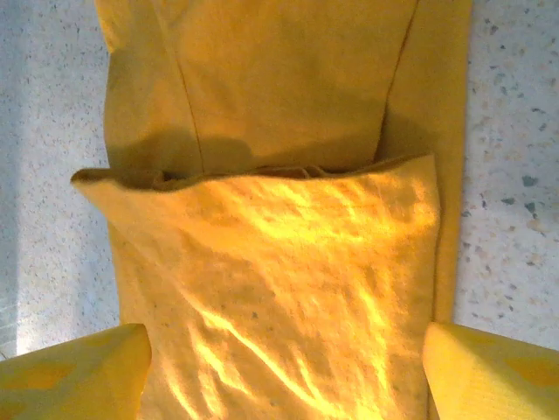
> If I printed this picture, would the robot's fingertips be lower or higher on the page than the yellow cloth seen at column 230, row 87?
Lower
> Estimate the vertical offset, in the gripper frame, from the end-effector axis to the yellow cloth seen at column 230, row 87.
Up by 54 mm
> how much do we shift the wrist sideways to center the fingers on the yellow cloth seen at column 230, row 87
Left by 26 mm
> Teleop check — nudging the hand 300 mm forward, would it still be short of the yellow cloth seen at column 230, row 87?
No
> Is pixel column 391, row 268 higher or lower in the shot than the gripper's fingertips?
Higher
